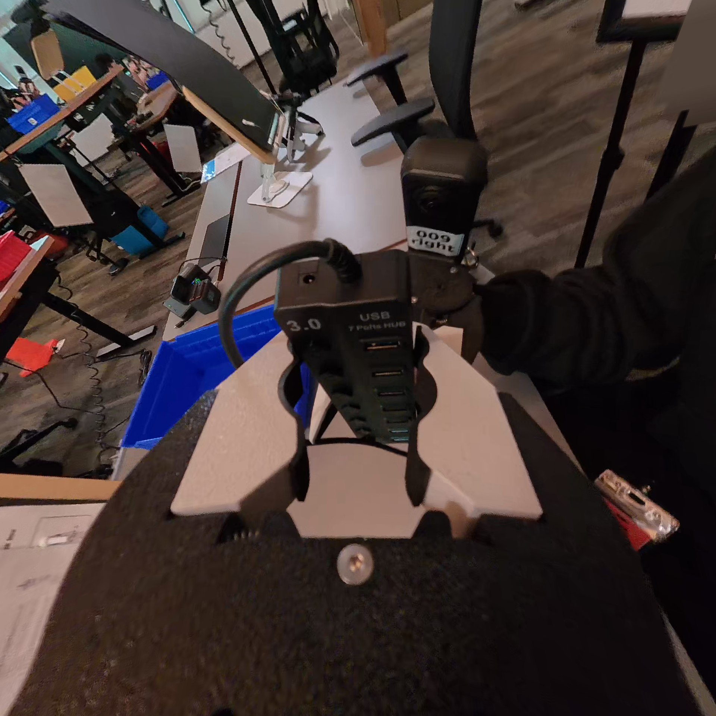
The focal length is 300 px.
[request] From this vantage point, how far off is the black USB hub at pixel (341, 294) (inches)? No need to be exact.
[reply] Somewhere near 4 in.
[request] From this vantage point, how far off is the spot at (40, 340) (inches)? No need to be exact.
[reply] Somewhere near 117 in.
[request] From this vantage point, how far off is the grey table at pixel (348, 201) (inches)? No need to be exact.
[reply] Somewhere near 32 in.
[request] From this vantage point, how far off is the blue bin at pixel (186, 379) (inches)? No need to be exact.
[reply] Somewhere near 24 in.
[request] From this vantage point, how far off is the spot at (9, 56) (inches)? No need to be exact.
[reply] Somewhere near 173 in.
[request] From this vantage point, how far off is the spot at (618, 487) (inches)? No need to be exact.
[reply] Somewhere near 14 in.
